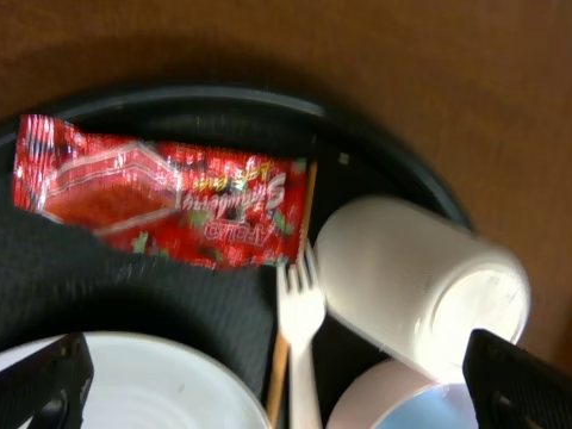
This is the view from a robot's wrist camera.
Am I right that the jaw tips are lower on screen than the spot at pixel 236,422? no
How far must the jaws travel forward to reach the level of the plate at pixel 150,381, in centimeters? ~7 centimeters
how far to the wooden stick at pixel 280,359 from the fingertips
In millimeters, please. ~130 millimeters
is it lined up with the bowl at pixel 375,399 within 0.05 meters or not no
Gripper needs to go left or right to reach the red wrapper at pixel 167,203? left
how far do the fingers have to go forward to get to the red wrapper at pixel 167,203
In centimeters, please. ~9 centimeters
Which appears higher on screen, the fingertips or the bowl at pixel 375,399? the fingertips
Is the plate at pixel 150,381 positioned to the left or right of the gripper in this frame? left
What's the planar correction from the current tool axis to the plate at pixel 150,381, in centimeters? left by 7 centimeters; down by 9 centimeters
